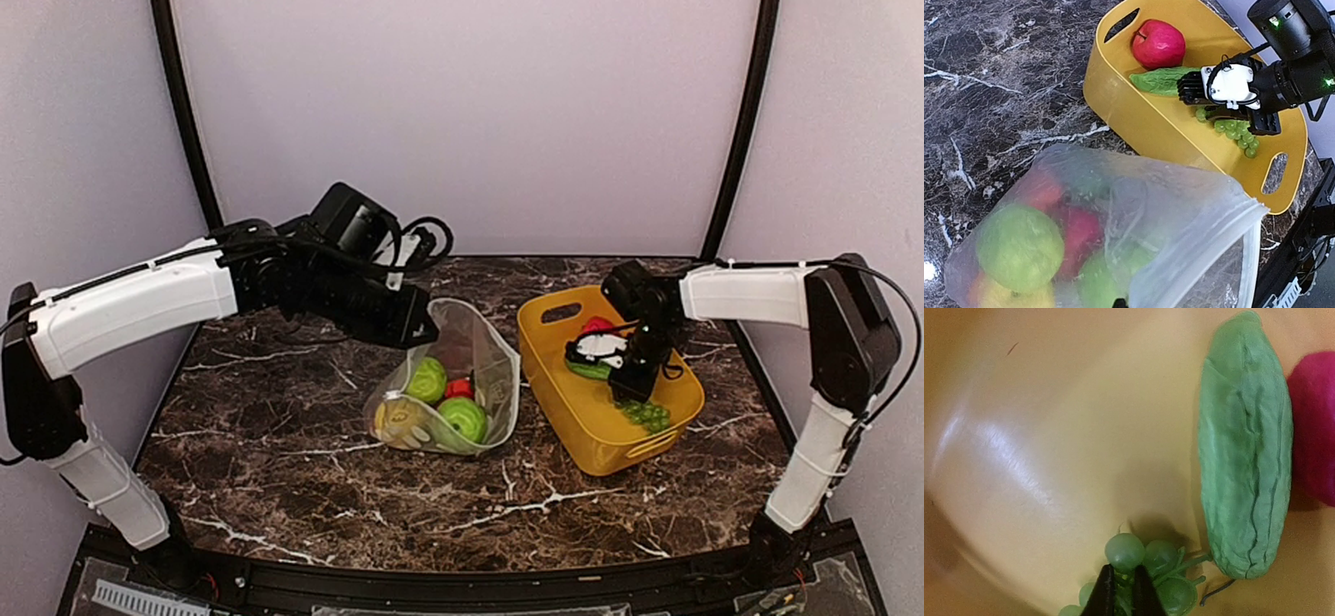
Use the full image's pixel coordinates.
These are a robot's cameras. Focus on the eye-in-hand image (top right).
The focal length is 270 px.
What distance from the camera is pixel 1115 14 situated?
280 millimetres

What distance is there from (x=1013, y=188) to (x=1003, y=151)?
0.162 feet

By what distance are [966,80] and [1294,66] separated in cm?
39.1

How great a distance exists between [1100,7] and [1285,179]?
39.9 cm

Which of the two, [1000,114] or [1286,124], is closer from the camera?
[1000,114]

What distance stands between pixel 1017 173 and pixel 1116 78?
0.518ft

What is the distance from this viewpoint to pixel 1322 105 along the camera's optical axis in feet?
0.836

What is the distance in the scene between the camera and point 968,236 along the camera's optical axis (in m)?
0.250

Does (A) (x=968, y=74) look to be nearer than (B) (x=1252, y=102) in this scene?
No

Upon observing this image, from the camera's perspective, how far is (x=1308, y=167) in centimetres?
51.9

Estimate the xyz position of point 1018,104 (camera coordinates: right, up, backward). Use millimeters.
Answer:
(-140, 65, -319)

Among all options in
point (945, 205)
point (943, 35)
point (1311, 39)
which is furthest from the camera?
point (943, 35)

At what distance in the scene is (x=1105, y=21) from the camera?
26.8 centimetres

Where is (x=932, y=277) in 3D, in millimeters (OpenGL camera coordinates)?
(-221, -136, -222)

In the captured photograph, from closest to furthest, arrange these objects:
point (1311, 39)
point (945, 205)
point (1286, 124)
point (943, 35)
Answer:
point (1311, 39) → point (945, 205) → point (943, 35) → point (1286, 124)

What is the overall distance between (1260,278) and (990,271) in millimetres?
406

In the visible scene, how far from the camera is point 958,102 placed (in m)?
0.288

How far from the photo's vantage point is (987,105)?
0.994 ft

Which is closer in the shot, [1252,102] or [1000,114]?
[1252,102]

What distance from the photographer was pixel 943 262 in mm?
233

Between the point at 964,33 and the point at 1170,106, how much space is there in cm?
32.9

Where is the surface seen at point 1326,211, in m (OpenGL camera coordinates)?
(0.396, -0.111, -0.432)

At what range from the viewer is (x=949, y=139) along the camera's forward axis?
0.896 ft
